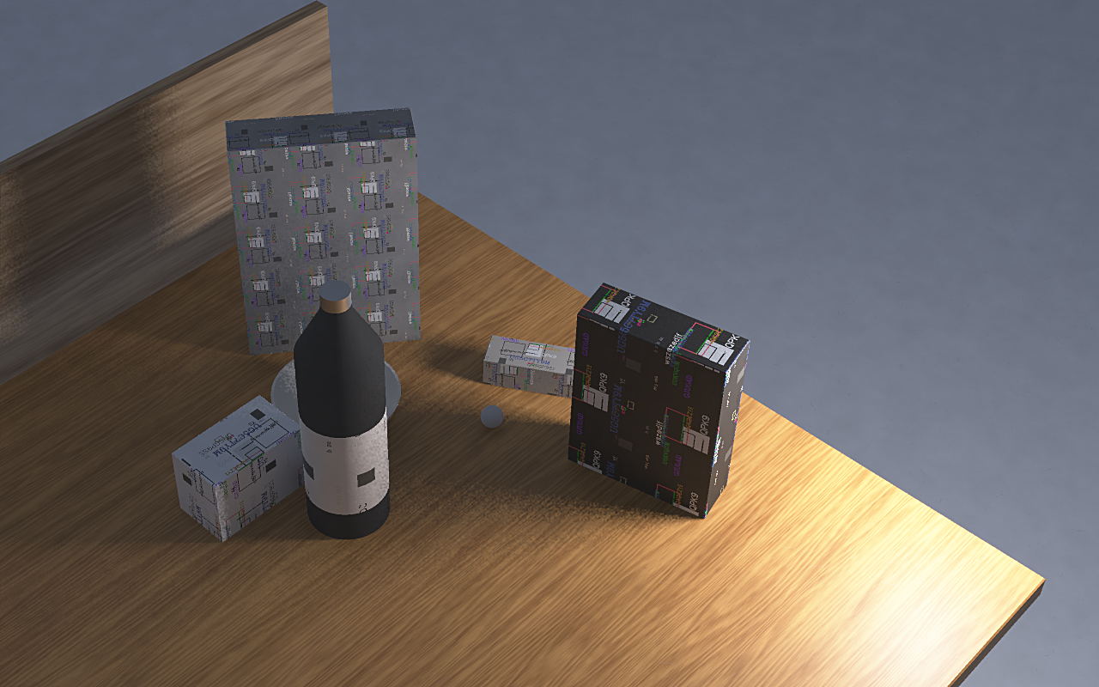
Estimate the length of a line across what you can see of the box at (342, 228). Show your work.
Physical size ≈ 19.8 cm
Edge pixels: (237, 238), (418, 221)
Size in pixels = √((418 - 237)² + (238 - 221)²) = 182 px
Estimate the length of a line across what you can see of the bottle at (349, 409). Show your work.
Physical size ≈ 8.5 cm
Edge pixels: (299, 412), (385, 407)
Size in pixels = √((385 - 299)² + (412 - 407)²) = 86 px
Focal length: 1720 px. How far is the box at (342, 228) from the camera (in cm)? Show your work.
Depth = focal length × physical size / size in pixels = 1720 × 19.8 / 182 = 187.1 cm
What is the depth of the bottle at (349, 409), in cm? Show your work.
Depth = focal length × physical size / size in pixels = 1720 × 8.5 / 86 = 170.0 cm
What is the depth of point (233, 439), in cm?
178.8
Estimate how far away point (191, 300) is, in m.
2.068
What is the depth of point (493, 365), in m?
1.960
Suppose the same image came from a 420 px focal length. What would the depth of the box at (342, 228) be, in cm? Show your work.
Depth = focal length × physical size / size in pixels = 420 × 19.8 / 182 = 45.7 cm
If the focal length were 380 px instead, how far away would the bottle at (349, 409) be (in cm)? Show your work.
Depth = focal length × physical size / size in pixels = 380 × 8.5 / 86 = 37.6 cm
